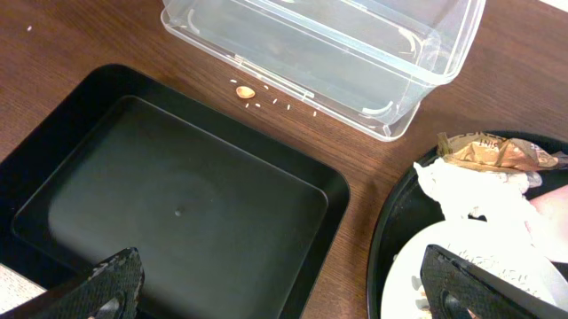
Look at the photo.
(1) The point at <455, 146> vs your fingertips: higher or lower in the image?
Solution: higher
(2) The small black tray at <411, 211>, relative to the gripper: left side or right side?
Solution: right
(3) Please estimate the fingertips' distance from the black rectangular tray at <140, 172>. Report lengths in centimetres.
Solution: 23.4
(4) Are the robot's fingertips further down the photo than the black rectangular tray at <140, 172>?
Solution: yes
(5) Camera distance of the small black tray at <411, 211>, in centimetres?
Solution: 29.1
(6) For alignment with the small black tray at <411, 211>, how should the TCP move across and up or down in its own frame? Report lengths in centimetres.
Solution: right: 12.8, down: 10.2
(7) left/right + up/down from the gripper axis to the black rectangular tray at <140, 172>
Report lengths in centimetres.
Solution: left: 14.1, down: 6.2
